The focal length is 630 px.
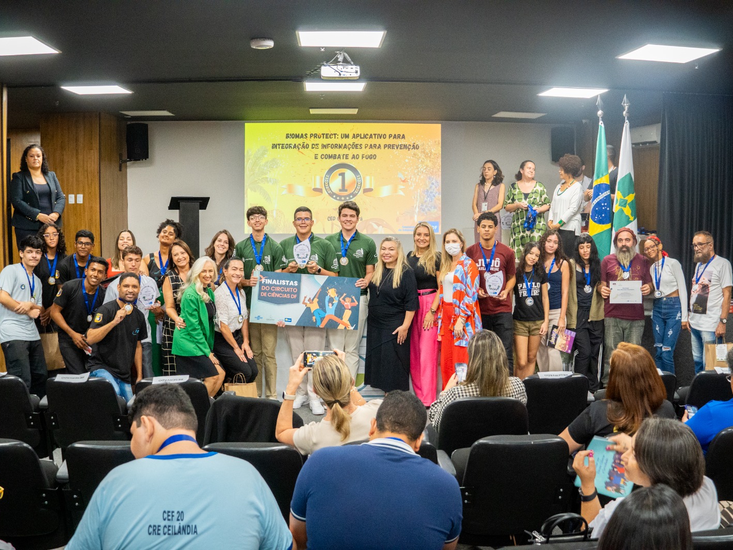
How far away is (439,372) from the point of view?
5979 millimetres

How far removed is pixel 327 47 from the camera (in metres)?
5.66

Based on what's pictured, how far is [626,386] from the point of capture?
8.77 feet

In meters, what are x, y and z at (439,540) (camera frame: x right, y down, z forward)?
(0.22, 0.79, 1.89)

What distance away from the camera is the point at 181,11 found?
15.2 ft

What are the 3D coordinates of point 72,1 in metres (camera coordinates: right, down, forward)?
(-2.00, -1.87, 4.35)

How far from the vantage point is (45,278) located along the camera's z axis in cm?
589

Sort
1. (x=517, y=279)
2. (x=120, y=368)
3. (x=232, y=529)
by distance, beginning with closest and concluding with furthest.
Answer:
(x=232, y=529), (x=120, y=368), (x=517, y=279)

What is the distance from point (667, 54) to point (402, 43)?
242 centimetres

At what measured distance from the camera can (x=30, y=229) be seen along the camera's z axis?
6738mm

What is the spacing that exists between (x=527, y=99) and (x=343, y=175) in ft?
10.5

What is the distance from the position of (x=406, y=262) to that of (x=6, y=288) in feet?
11.1

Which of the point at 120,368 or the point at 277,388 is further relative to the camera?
the point at 277,388

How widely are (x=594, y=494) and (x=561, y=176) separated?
6418 millimetres

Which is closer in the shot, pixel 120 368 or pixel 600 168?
pixel 120 368

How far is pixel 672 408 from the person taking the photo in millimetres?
2723

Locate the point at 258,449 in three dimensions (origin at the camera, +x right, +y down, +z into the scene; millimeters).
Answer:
(-424, 681, 2484)

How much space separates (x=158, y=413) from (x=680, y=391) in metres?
3.54

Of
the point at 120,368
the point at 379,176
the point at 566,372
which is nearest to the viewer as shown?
the point at 566,372

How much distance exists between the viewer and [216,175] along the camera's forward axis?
424 inches

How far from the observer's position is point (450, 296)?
564 cm

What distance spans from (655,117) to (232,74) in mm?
6054

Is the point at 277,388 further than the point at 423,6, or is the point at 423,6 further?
the point at 277,388
